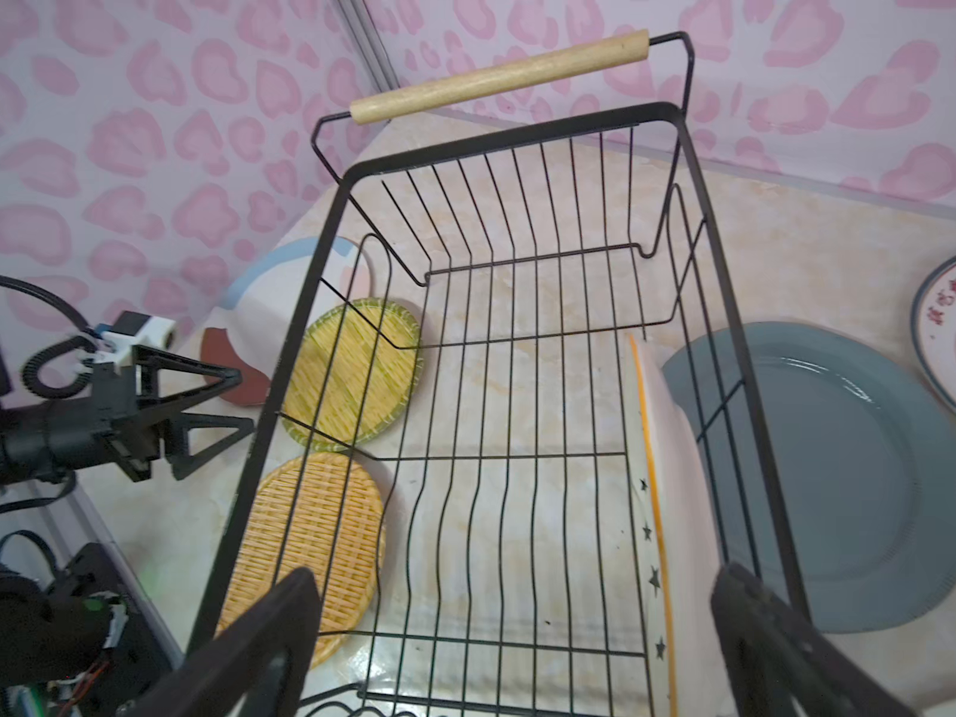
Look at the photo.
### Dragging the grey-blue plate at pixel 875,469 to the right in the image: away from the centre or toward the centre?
away from the centre

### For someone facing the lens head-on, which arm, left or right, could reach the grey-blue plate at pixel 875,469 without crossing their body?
left

